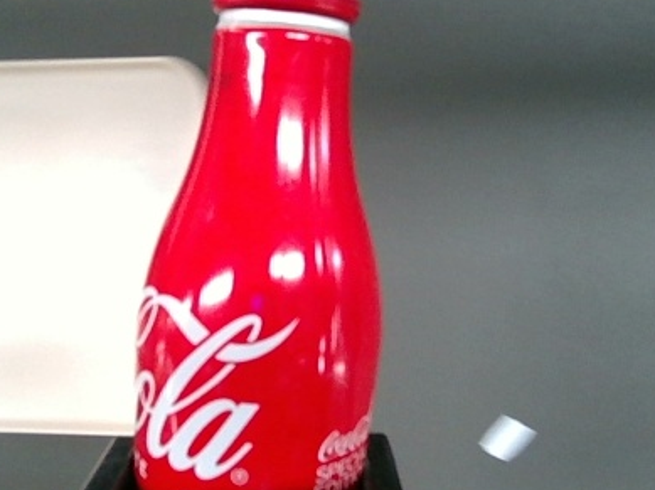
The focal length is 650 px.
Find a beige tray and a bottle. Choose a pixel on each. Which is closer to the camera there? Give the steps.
Beige tray: pixel (26, 177), depth ≈ 45.0 cm
Bottle: pixel (258, 344), depth ≈ 11.5 cm
Depths: 11.5 < 45.0
Closer to the camera: bottle
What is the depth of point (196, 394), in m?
0.118
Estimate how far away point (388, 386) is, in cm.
42.8
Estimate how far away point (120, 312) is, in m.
0.443
